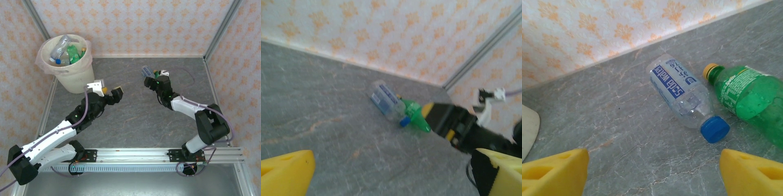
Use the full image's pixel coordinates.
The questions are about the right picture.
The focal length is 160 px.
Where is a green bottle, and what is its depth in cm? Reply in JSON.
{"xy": [750, 95], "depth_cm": 17.2}
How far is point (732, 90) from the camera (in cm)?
18.9
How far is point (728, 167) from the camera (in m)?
0.085
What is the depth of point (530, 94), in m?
0.565
